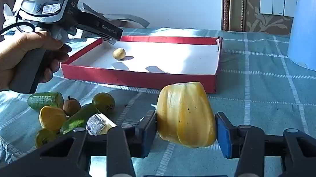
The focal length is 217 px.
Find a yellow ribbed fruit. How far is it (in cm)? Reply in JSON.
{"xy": [185, 114], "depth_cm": 12.5}
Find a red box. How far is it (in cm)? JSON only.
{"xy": [141, 78], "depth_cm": 36.3}
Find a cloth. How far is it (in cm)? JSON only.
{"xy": [303, 103], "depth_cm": 32.0}
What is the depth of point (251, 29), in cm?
73.4
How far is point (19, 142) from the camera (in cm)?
22.8
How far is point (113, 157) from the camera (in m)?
0.067
